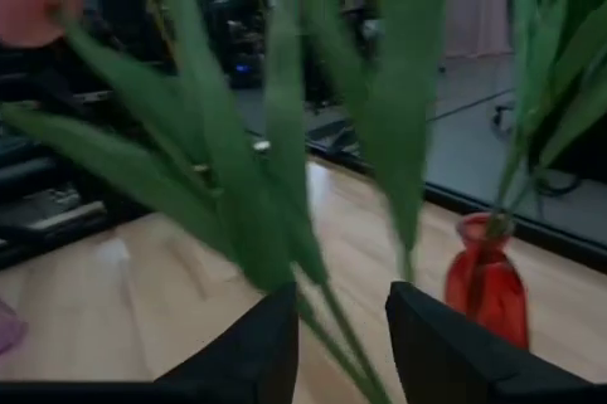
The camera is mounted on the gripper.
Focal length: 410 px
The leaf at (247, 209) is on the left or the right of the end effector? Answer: Left.
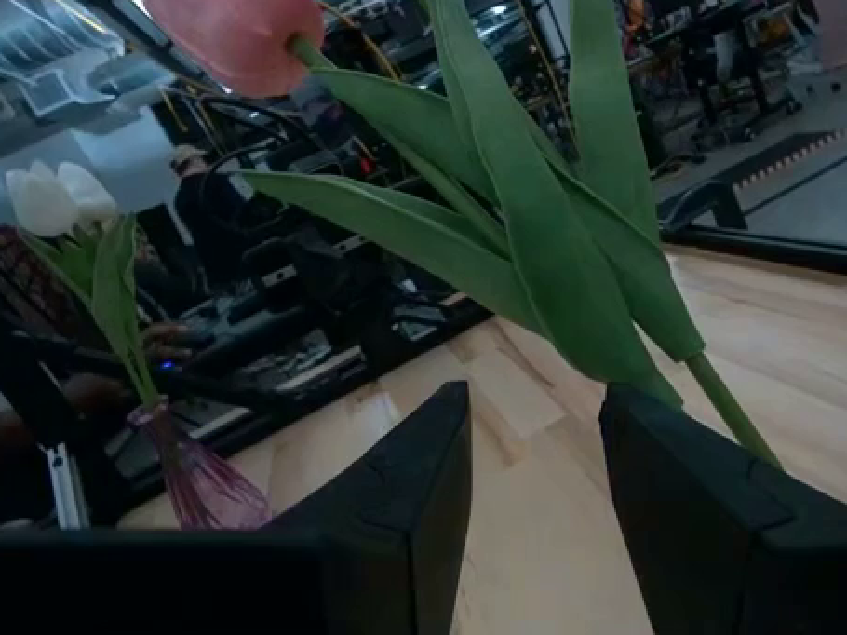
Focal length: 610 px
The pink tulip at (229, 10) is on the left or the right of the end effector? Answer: Left.
